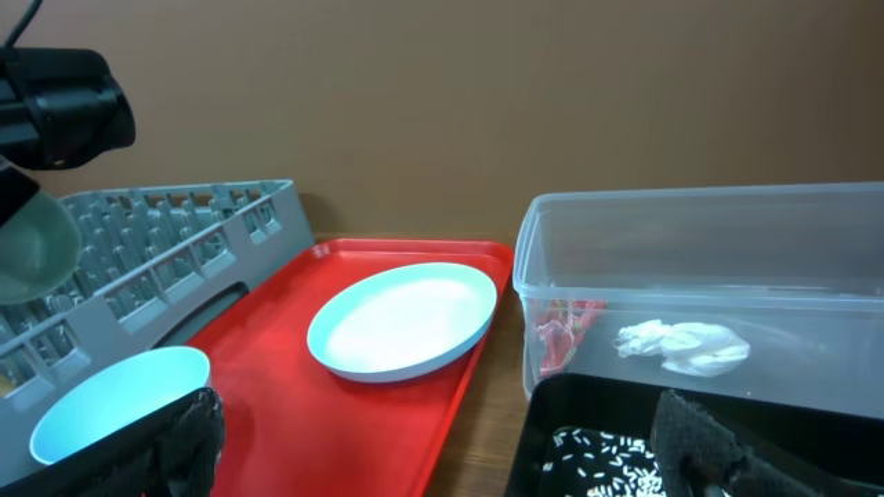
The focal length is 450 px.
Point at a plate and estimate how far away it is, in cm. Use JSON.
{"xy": [406, 319], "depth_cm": 45.8}
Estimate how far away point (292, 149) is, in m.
0.659
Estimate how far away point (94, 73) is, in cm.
30.1
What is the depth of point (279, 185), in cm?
65.0
